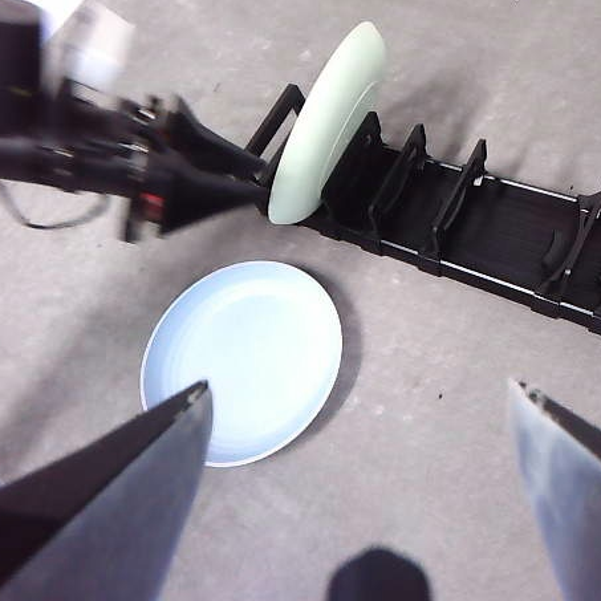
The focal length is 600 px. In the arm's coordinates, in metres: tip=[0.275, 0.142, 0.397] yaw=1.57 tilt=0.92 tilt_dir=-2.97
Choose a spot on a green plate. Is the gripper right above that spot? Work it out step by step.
Green plate: pixel (328, 116)
Going straight down, the gripper lands at: (474, 565)
Offset right in the image ≈ -0.078 m
Offset up in the image ≈ 0.298 m
Image right, in the arm's axes = (cos(yaw), sin(yaw)) = (cos(1.57), sin(1.57)) = (0.001, 1.000)
Image up, in the arm's axes = (-sin(yaw), cos(yaw)) = (-1.000, 0.001)
Move = offset right · image right + offset up · image up = -0.078 · (0.001, 1.000) + 0.298 · (-1.000, 0.001) = (-0.298, -0.078) m
Target = tip + move = (0.275, 0.142) + (-0.298, -0.078) = (-0.023, 0.064) m
Length of the move = √((-0.298)² + (-0.078)²) = 0.308 m
Lined up (within 0.02 m)? 0.308 ≥ 0.02, so no
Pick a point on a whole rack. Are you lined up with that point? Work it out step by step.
Whole rack: pixel (507, 248)
Going straight down, the gripper lands at: (474, 565)
Offset right in the image ≈ 0.053 m
Offset up in the image ≈ 0.266 m
Image right, in the arm's axes = (cos(yaw), sin(yaw)) = (cos(1.57), sin(1.57)) = (0.001, 1.000)
Image up, in the arm's axes = (-sin(yaw), cos(yaw)) = (-1.000, 0.001)
Move = offset right · image right + offset up · image up = 0.053 · (0.001, 1.000) + 0.266 · (-1.000, 0.001) = (-0.266, 0.053) m
Target = tip + move = (0.275, 0.142) + (-0.266, 0.053) = (0.009, 0.195) m
Length of the move = √((-0.266)² + 0.053²) = 0.271 m
Lined up (within 0.02 m)? 0.271 ≥ 0.02, so no
